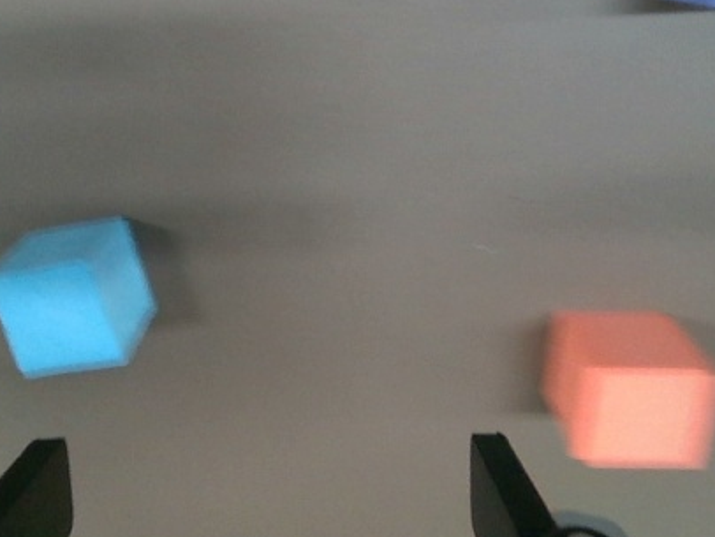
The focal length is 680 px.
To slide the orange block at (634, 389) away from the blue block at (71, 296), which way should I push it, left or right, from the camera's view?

right

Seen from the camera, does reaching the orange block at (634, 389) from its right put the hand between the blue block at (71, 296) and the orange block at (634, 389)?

no

